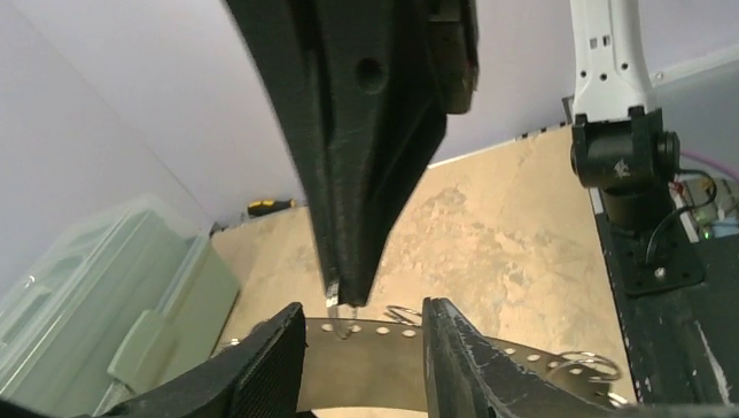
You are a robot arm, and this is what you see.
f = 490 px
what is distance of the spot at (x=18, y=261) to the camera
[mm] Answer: About 709 mm from the camera.
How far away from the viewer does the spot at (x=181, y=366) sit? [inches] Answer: 25.8 in.
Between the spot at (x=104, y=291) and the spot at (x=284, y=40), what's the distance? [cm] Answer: Close to 57.8 cm.
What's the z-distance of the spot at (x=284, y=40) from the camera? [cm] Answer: About 13.6 cm from the camera.
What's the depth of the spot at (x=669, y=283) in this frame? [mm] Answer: 444 mm, roughly.
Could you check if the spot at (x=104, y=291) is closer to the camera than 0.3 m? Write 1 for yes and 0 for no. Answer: 0
